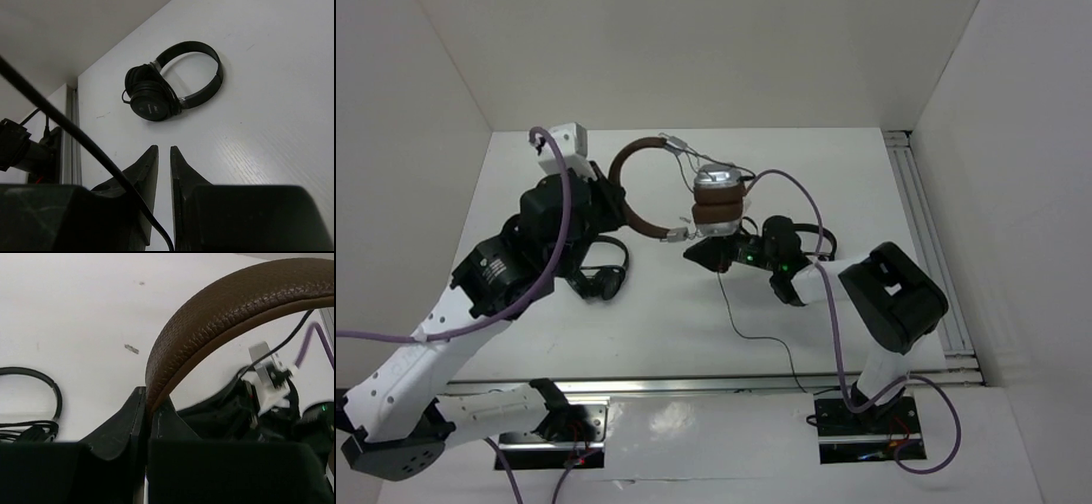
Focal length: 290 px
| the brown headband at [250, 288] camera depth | 4 inches |
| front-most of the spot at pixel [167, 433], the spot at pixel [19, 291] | The spot at pixel [167, 433] |
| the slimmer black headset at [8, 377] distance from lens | 19 inches |
